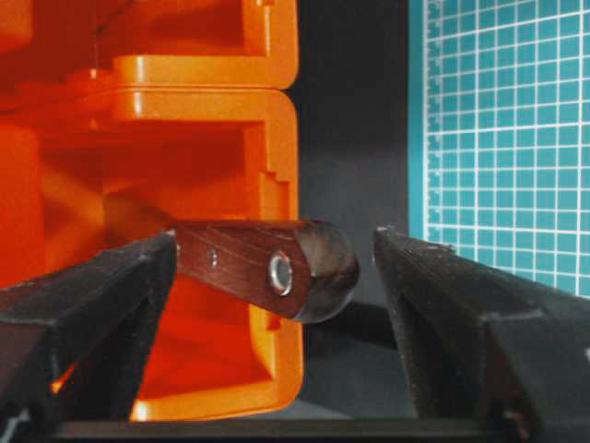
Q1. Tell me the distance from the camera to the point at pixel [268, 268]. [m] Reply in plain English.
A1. Around 0.156 m.

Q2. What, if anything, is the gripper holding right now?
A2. Nothing, its fingers look open

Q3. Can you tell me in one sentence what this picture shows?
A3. Two dark gripper fingers are open around a dark brown wooden handle with metal rivets, above orange plastic bins and beside a teal mat with a white grid.

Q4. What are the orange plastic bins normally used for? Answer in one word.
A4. Storage

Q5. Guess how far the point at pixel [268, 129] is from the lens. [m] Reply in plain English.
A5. Maybe 0.192 m.

